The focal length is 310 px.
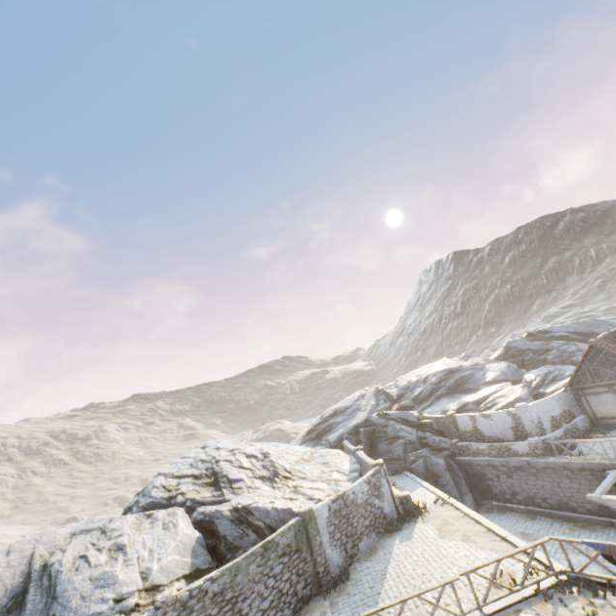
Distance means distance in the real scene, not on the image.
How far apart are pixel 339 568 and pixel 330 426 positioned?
71.9 ft

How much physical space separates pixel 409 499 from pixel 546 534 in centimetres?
825

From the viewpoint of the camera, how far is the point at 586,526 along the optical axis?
17.7 m

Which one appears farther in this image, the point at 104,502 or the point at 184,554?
the point at 104,502

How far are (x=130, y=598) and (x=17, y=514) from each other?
101 meters

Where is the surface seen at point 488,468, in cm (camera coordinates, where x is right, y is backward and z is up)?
(1342, -2311, -1197)

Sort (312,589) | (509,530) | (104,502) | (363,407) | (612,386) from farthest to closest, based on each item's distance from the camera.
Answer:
(104,502) → (363,407) → (612,386) → (509,530) → (312,589)

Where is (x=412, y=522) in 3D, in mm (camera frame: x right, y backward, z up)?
(5789, -17245, -11952)

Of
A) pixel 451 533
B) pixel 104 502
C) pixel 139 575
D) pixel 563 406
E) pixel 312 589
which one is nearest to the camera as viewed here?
pixel 139 575

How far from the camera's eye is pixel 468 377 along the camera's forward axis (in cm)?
3711

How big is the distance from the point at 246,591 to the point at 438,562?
8050 millimetres

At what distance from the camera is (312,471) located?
80.1 ft

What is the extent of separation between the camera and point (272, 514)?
1614 centimetres

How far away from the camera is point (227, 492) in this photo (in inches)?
776

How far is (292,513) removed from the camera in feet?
53.5

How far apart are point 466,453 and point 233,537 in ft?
61.8

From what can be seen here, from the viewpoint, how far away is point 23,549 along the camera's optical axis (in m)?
13.9

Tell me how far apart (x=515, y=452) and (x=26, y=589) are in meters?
27.0

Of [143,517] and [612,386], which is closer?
[143,517]

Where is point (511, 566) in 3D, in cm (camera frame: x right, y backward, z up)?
(768, -1175, -982)

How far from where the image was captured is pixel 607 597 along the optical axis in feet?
30.5

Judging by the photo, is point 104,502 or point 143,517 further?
point 104,502

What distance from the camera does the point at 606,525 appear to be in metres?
17.1
